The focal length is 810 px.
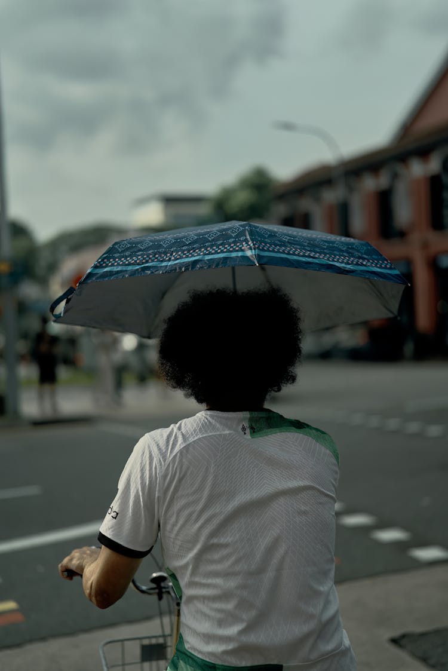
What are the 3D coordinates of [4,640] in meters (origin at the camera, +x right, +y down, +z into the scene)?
(-1.19, 1.65, 4.38)

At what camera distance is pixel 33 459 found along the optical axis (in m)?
10.8

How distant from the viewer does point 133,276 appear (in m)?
2.22

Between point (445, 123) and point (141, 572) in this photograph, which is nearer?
point (141, 572)

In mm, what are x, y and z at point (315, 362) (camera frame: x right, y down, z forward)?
(3953, 1192, 35125)

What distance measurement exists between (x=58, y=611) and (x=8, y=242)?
37.6 feet

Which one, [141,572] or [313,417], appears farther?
[313,417]

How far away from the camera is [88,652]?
420 cm

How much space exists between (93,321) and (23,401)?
61.1 ft

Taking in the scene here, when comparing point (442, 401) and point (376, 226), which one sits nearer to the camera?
point (442, 401)

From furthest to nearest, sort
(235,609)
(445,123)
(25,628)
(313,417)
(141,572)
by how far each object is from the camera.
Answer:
(445,123)
(313,417)
(141,572)
(25,628)
(235,609)

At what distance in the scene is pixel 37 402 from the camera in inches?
803

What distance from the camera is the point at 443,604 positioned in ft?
15.7

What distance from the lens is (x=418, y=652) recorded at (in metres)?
4.12

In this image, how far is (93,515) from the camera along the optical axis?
719 cm

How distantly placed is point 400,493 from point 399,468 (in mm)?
1310

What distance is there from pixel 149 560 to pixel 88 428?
29.2 feet

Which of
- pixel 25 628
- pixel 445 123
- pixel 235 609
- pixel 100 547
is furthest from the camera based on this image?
pixel 445 123

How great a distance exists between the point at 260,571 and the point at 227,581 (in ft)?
0.25

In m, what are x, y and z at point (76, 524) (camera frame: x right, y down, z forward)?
(-1.26, 1.61, 6.90)

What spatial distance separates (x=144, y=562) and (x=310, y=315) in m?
3.31

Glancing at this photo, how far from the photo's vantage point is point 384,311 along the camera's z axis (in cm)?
307

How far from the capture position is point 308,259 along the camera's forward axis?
2.24 m
